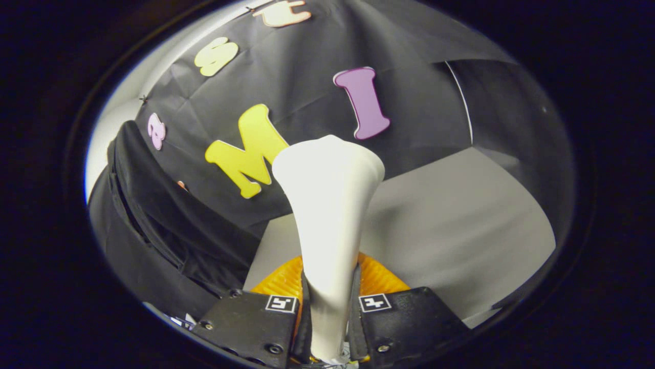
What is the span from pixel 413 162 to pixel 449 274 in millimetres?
571

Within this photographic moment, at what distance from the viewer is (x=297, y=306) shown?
62 millimetres

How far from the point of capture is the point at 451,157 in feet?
0.996

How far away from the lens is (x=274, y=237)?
372 millimetres

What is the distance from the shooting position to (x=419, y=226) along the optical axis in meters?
0.217

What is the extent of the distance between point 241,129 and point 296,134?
18.8cm

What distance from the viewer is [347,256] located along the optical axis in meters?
0.110

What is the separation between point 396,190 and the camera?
1.014ft

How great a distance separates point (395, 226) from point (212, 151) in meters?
0.649

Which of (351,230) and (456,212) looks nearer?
(351,230)

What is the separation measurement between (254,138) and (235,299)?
542mm

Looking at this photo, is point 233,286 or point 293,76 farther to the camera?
point 293,76

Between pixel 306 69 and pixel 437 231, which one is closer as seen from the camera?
pixel 437 231

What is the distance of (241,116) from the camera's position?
440 mm

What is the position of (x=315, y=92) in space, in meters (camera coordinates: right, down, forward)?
(-0.050, -0.348, 0.431)

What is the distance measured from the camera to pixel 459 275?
12.5cm

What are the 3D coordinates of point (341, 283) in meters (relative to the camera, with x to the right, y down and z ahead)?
(0.006, 0.073, 0.100)
